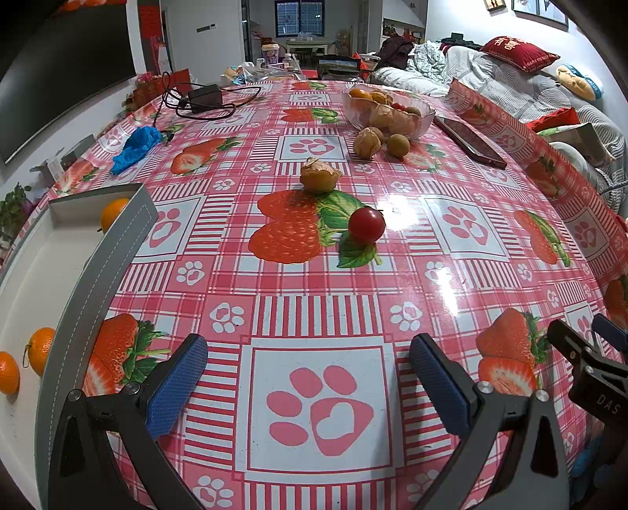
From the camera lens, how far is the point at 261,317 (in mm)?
122

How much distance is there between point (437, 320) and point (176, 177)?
0.848 ft

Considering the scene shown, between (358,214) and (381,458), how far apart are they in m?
0.133

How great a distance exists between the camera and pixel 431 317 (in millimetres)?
120

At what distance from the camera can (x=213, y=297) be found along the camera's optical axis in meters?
0.129

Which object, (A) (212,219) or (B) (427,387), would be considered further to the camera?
(A) (212,219)

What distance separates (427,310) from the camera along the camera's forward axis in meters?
0.123

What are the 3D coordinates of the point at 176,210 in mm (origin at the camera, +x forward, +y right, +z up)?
(177, -111, 48)

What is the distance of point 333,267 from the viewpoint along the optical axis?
0.141 metres

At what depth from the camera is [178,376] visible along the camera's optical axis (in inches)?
3.07

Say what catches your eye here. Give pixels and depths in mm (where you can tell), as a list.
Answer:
- husked fruit (320, 175): 168 mm
- white tray (98, 274)
- bench (314, 314): 123 mm
- cherry tomato (367, 225): 141 mm

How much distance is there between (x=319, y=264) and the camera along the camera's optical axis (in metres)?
0.142

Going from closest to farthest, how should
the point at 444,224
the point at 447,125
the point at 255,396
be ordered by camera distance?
1. the point at 255,396
2. the point at 444,224
3. the point at 447,125

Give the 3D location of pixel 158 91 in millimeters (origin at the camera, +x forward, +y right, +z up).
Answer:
(1461, -1384, 1632)

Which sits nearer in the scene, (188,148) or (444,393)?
(444,393)

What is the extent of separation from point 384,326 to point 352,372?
3.0 centimetres

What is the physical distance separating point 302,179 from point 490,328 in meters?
0.166

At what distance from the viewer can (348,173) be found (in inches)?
7.97
